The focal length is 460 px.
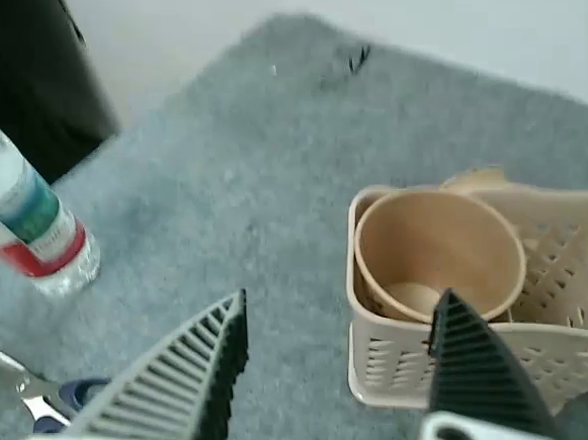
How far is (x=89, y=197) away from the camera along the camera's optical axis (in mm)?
447

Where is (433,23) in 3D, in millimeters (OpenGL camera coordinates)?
(157, 221, -519)

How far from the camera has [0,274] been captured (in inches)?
16.30

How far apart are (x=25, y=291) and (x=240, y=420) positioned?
0.231 metres

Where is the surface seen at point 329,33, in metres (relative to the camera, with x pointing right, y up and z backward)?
(0.042, 0.220, -0.544)

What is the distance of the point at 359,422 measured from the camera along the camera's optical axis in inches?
12.08

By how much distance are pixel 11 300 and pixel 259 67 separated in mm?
346

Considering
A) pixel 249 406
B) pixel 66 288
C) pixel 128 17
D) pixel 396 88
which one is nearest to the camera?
pixel 249 406

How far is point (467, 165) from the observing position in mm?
423

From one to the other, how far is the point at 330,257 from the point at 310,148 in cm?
12.5

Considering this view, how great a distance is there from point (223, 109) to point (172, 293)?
0.698ft

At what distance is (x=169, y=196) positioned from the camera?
17.37 inches

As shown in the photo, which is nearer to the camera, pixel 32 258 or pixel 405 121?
pixel 32 258

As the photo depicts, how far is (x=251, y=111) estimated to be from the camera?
19.23 inches

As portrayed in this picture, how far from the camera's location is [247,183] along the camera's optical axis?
439 millimetres

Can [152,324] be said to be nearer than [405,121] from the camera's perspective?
Yes

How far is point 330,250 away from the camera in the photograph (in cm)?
39.0
